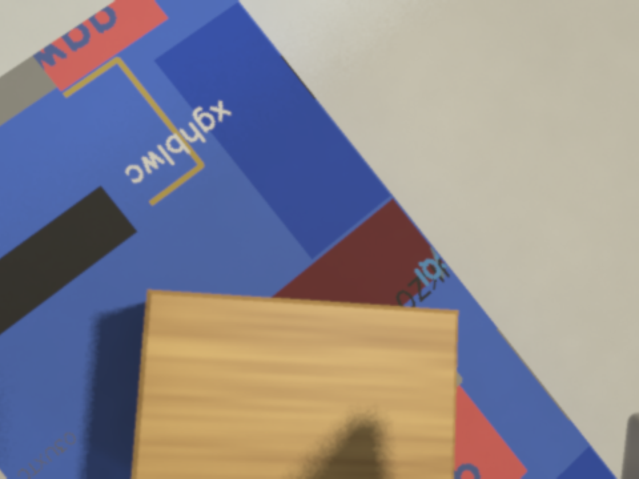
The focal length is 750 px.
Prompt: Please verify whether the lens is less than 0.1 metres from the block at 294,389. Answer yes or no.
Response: no

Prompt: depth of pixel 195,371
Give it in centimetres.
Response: Pixel 195,371 sits about 16.5 centimetres away.

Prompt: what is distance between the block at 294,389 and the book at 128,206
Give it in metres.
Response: 0.083 metres

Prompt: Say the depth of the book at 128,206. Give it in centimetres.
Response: 21.9 centimetres, roughly.

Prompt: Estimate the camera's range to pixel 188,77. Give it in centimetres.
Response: About 22.8 centimetres.

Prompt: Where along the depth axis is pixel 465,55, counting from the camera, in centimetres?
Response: I'd say 27.9 centimetres.

